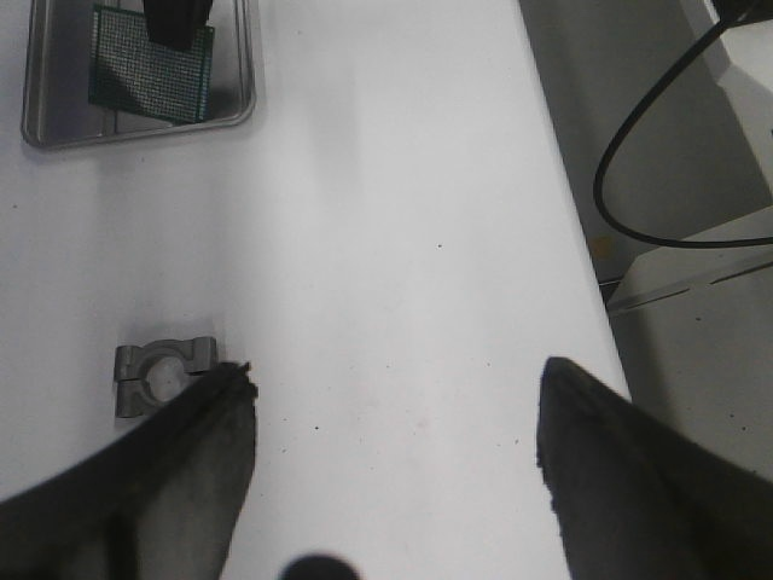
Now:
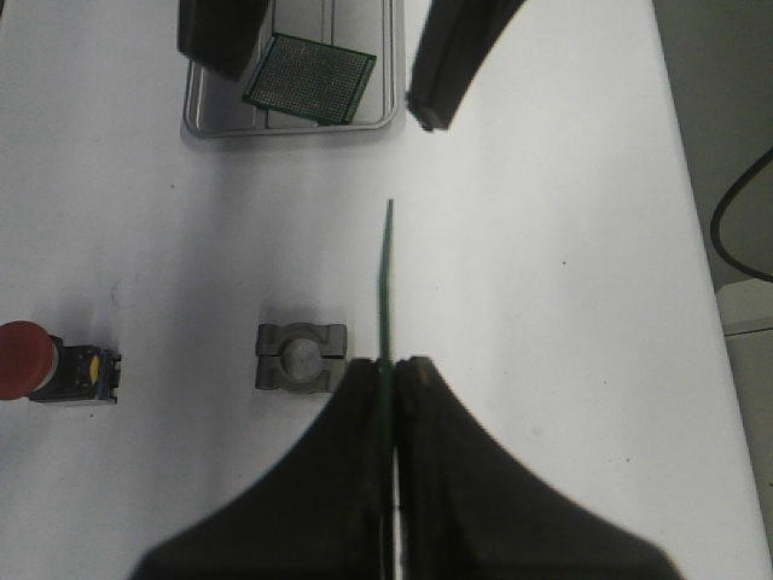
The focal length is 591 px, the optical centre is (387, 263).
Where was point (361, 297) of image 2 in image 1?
[231, 305]
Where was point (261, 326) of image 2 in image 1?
[119, 349]
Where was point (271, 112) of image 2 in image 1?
[120, 115]
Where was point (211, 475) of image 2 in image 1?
hidden
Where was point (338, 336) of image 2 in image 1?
[205, 350]
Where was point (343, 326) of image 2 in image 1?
[210, 339]
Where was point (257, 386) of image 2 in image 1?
[119, 415]
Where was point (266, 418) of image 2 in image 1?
hidden
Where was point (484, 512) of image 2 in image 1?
on the gripper
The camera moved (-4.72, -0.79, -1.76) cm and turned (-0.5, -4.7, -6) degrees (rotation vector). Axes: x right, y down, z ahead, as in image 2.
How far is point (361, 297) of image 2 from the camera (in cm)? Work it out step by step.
Same point in image 1: (231, 305)
Lens distortion: small
With the camera's turn undone = (231, 305) rotated by (0.5, 4.7, 6) degrees = (279, 285)
Shift in x = 279 − 361 = -82 px
Pixels from centre = 279 − 387 = -108 px
Depth = (focal length × move right − pixels from centre × move ahead) ÷ shift = (591 × (-4.72) − (-108) × (-1.76)) ÷ (-82) = (-2789.52 − 190.08) ÷ (-82) = -2979.6 ÷ (-82) = 36.3 cm
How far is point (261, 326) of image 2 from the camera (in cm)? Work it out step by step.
Same point in image 1: (119, 349)
Lens distortion: small
With the camera's turn undone = (119, 349) rotated by (0.5, 4.7, 6) degrees = (169, 316)
Shift in x = 169 − 261 = -92 px
Pixels from centre = 169 − 387 = -218 px
Depth = (focal length × move right − pixels from centre × move ahead) ÷ shift = (591 × (-4.72) − (-218) × (-1.76)) ÷ (-92) = (-2789.52 − 383.68) ÷ (-92) = -3173.2 ÷ (-92) = 34.5 cm
